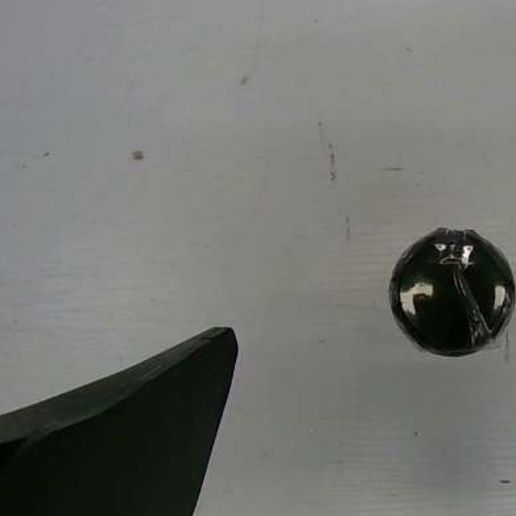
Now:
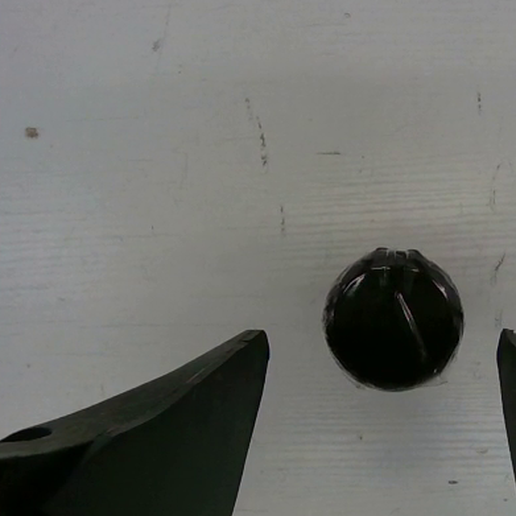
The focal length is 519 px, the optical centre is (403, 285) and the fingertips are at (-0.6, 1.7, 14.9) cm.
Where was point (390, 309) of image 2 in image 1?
[449, 280]
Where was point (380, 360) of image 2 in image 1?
[439, 328]
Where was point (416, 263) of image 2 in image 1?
[472, 240]
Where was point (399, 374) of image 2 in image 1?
[456, 339]
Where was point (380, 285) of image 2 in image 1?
[440, 260]
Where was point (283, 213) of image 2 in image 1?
[348, 222]
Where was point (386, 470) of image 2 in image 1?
[439, 467]
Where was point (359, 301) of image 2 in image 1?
[421, 273]
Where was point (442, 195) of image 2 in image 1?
[494, 206]
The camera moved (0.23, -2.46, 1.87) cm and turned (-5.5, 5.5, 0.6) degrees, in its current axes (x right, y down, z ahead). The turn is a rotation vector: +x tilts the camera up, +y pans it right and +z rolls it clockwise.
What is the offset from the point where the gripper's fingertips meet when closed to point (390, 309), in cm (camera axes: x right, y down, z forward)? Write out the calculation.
Match in image 1: (449, 280)
Lens distortion: small
Without the rotation = (449, 280) rotated by (5.5, -5.5, -0.6) degrees = (399, 230)
Shift in y = 230 − 309 = -79 px
Pixels from centre = 230 − 285 = -55 px
Depth = (focal length × move down − pixels from centre × move ahead) ÷ shift = (519 × (-2.46) − (-55) × 1.87) ÷ (-79) = (-1276.74 − (-102.85)) ÷ (-79) = -1173.89 ÷ (-79) = 14.9 cm
Right of the camera = (x − centre x) × depth ÷ focal length = (390 − 403) × 14.9 ÷ 519 = -0.4 cm
Down from the camera = (y − centre y) × depth ÷ focal length = (309 − 285) × 14.9 ÷ 519 = 0.7 cm
From the fingertips = (right, down, depth) − fingertips = (-0.4, 0.7, 14.9) − (-0.6, 1.7, 14.9) = (0.2, -1.0, 0.0) cm
If I closed now, would that point be between the fingertips? maybe
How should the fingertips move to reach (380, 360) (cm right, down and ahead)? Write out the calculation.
Match in image 1: (439, 328)
Lens distortion: small
Without the rotation = (439, 328) rotated by (5.5, -5.5, -0.6) degrees = (389, 278)
Shift in y = 278 − 360 = -82 px
Pixels from centre = 278 − 285 = -7 px
Depth = (focal length × move down − pixels from centre × move ahead) ÷ shift = (519 × (-2.46) − (-7) × 1.87) ÷ (-82) = (-1276.74 − (-13.09)) ÷ (-82) = -1263.65 ÷ (-82) = 15.4 cm
Right of the camera = (x − centre x) × depth ÷ focal length = (380 − 403) × 15.4 ÷ 519 = -0.7 cm
Down from the camera = (y − centre y) × depth ÷ focal length = (360 − 285) × 15.4 ÷ 519 = 2.2 cm
From the fingertips = (right, down, depth) − fingertips = (-0.7, 2.2, 15.4) − (-0.6, 1.7, 14.9) = (-0.1, 0.5, 0.5) cm
If I closed now, would that point be between the fingertips? yes
